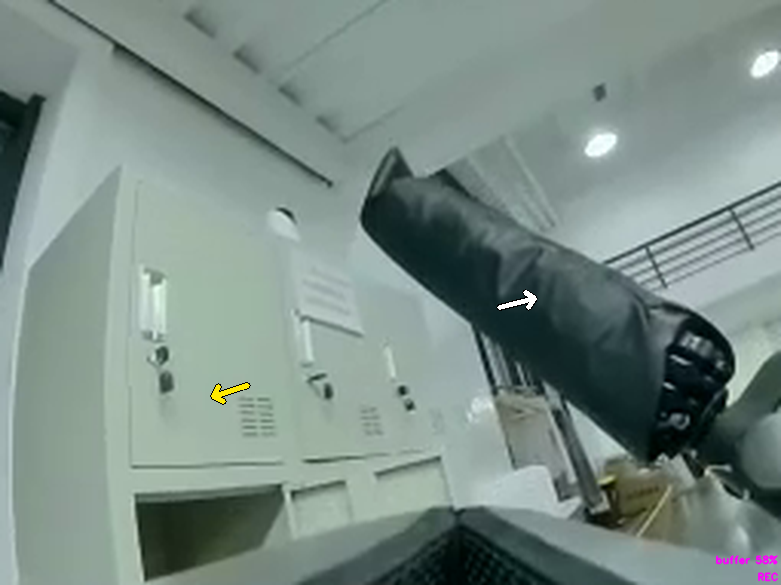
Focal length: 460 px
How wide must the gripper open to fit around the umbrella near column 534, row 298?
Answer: 2.2 inches
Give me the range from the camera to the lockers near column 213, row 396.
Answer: 23.8 inches
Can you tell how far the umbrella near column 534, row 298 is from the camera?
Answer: 7.9 inches
